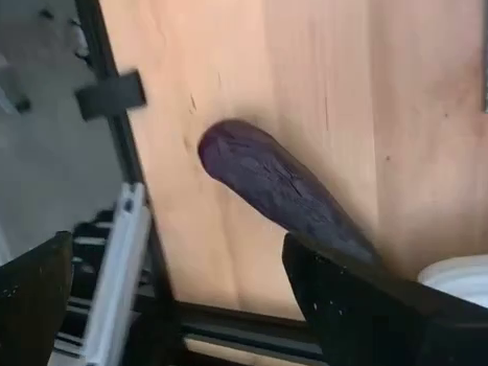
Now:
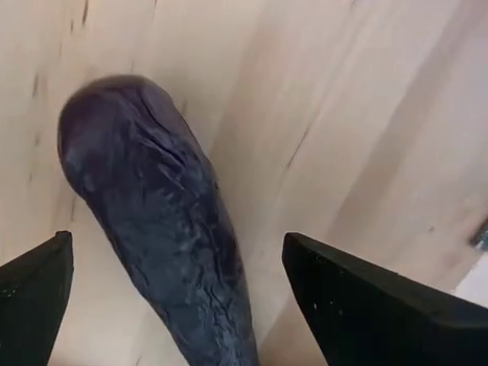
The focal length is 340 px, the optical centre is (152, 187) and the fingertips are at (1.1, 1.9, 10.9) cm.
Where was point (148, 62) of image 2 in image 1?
[229, 107]
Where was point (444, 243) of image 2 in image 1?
[463, 119]
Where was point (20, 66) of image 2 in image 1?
[175, 138]
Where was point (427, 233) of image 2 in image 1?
[445, 118]
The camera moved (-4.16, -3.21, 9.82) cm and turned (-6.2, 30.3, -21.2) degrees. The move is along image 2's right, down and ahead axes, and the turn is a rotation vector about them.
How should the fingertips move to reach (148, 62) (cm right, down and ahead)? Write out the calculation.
Same point in image 1: (229, 107)
Lens distortion: small
Corrected for the turn = (229, 107) rotated by (6.2, -30.3, 21.2) degrees = (81, 68)
Shift in x = 81 - 148 = -67 px
Pixels from centre = 81 - 152 = -71 px
Depth = (focal length × move right - pixels from centre × move ahead) / shift = (340 × (-4.16) - (-71) × 9.82) / (-67) = (-1414.4 - (-697.22)) / (-67) = -717.18 / (-67) = 10.7 cm
Right of the camera = (x - centre x) × depth / focal length = (148 - 152) × 10.7 / 340 = -0.1 cm
Down from the camera = (y - centre y) × depth / focal length = (62 - 187) × 10.7 / 340 = -3.9 cm
From the fingertips = (right, down, depth) - fingertips = (-0.1, -3.9, 10.7) - (1.1, 1.9, 10.9) = (-1.2, -5.8, -0.2) cm
Is that point where the fingertips would close? no
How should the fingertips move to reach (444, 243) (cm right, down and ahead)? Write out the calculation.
Same point in image 1: (463, 119)
Lens distortion: small
Corrected for the turn = (463, 119) rotated by (6.2, -30.3, 21.2) degrees = (237, 164)
Shift in x = 237 - 444 = -207 px
Pixels from centre = 237 - 152 = 85 px
Depth = (focal length × move right - pixels from centre × move ahead) / shift = (340 × (-4.16) - 85 × 9.82) / (-207) = (-1414.4 - 834.7) / (-207) = -2249.1 / (-207) = 10.9 cm
Right of the camera = (x - centre x) × depth / focal length = (444 - 152) × 10.9 / 340 = 9.4 cm
Down from the camera = (y - centre y) × depth / focal length = (243 - 187) × 10.9 / 340 = 1.8 cm
From the fingertips = (right, down, depth) - fingertips = (9.4, 1.8, 10.9) - (1.1, 1.9, 10.9) = (8.3, -0.1, 0.0) cm
Is that point where the fingertips would close? no
